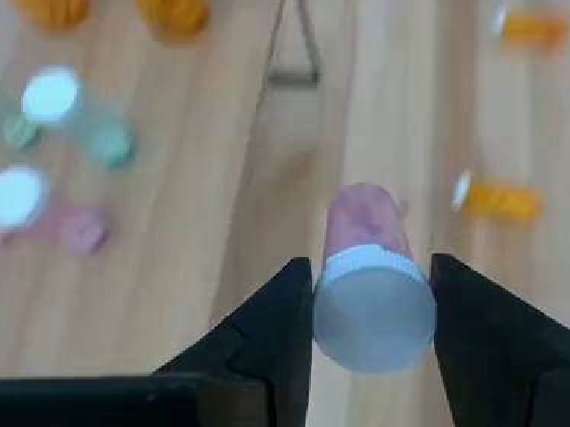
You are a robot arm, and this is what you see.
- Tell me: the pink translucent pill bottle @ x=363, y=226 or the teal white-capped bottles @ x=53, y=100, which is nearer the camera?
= pink translucent pill bottle
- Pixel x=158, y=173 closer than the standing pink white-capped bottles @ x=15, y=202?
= No
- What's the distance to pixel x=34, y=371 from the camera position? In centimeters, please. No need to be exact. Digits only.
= 25
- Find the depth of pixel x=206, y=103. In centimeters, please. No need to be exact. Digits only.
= 28
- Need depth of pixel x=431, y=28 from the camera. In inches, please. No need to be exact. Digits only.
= 18
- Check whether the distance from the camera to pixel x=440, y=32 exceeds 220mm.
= Yes
